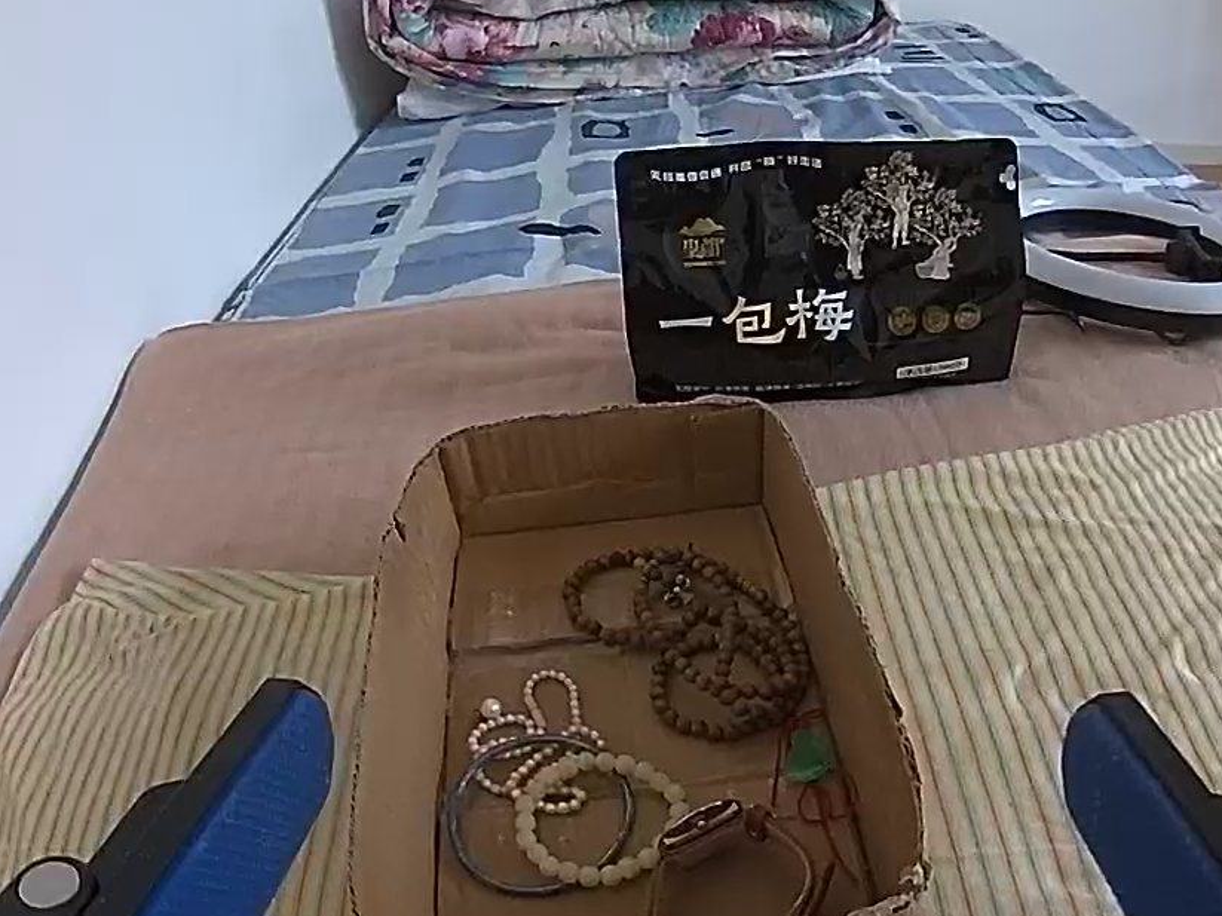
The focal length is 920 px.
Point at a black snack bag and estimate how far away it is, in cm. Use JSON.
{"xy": [827, 270], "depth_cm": 51.6}
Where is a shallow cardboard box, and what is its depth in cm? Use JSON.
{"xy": [400, 573], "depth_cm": 36.9}
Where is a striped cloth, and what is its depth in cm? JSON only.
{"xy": [1057, 573], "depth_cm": 41.0}
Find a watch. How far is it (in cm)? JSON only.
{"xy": [708, 829], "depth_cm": 28.7}
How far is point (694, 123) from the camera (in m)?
1.05
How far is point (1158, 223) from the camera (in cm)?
71.1
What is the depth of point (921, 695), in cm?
35.9
